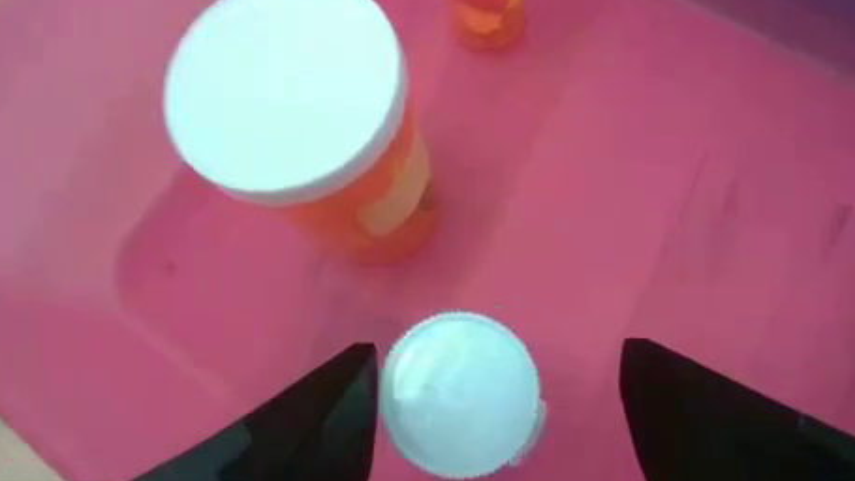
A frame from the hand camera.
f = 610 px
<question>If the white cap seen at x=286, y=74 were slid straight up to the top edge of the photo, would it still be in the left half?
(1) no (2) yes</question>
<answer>(2)</answer>
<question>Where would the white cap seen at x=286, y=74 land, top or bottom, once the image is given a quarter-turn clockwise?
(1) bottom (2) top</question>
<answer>(2)</answer>
